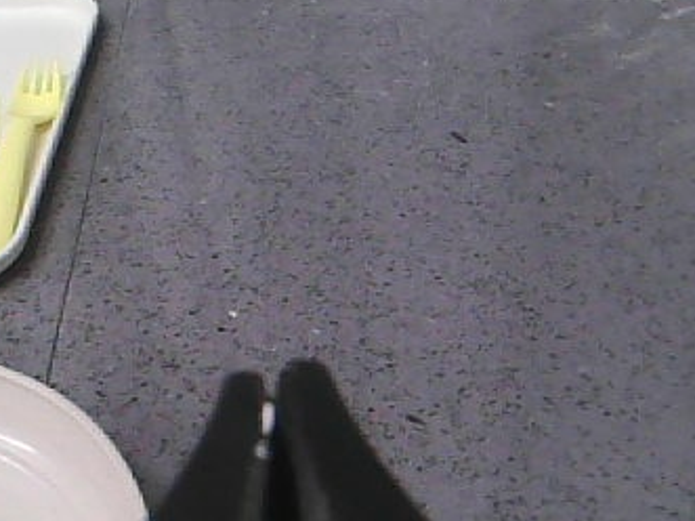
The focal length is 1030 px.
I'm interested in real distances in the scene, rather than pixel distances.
- the spot at <559, 133> → the spot at <91, 51> length: 25.4 centimeters
- farthest of the spot at <385, 339> and the spot at <389, 154>: the spot at <389, 154>
- farther item, the spot at <91, 51> vs the spot at <80, 467>: the spot at <91, 51>
- camera depth of the spot at <559, 133>: 49.0 centimeters
- the spot at <211, 276> depth: 40.4 centimeters
- the spot at <154, 209> depth value: 43.9 centimeters
- 3D dist the spot at <389, 154> to the spot at <385, 339>: 12.3 centimeters
